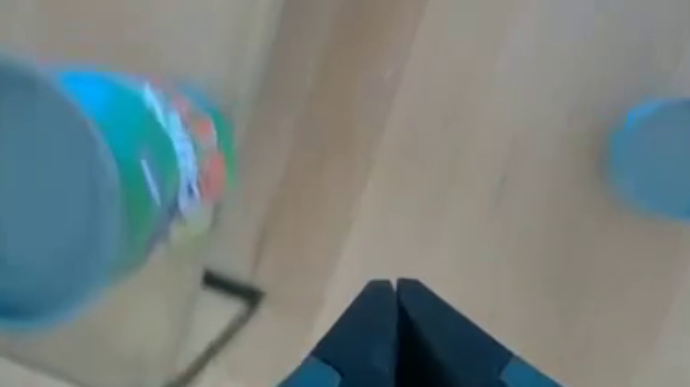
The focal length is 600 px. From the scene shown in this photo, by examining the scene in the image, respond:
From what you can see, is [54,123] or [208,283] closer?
[54,123]

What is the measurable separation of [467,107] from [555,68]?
5.3cm

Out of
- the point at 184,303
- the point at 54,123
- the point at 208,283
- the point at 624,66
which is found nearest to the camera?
the point at 54,123

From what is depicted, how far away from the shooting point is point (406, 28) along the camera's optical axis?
344mm

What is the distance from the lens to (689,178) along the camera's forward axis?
0.31 meters

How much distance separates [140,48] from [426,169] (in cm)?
19.1

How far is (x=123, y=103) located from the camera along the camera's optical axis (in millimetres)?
149

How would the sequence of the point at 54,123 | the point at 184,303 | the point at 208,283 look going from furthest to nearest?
1. the point at 208,283
2. the point at 184,303
3. the point at 54,123

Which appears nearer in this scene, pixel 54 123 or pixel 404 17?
pixel 54 123

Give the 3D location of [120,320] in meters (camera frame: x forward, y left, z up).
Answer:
(0.225, 0.086, -0.049)

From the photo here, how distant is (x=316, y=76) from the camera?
35.4 cm

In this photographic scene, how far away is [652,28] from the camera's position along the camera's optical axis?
1.075ft

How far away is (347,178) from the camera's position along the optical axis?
36.0 centimetres

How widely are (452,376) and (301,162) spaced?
0.30 meters

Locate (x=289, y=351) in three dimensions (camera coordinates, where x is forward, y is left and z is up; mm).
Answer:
(380, 36, -102)

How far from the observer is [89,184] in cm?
13.3

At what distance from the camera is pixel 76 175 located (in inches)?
5.24

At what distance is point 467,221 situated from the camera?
355 millimetres

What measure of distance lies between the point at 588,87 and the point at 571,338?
148mm

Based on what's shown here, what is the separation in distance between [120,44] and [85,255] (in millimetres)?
105

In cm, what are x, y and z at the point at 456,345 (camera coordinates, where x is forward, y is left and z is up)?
(7.7, -1.4, -2.0)

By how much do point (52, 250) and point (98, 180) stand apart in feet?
0.07
